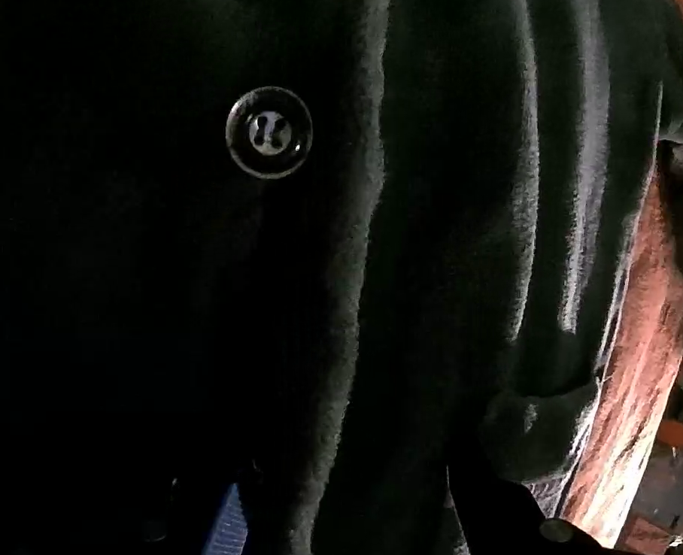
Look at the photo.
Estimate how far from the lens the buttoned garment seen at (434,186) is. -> 4.9 inches.
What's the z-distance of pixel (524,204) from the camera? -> 5.0 inches.
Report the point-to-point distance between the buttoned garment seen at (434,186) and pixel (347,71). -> 1.7 inches.
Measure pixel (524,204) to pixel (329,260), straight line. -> 2.5 inches.
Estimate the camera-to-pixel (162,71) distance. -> 3.2 inches.
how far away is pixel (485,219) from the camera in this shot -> 4.9 inches.
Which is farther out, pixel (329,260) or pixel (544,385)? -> Pixel (544,385).
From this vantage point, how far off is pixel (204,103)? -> 3.5 inches.
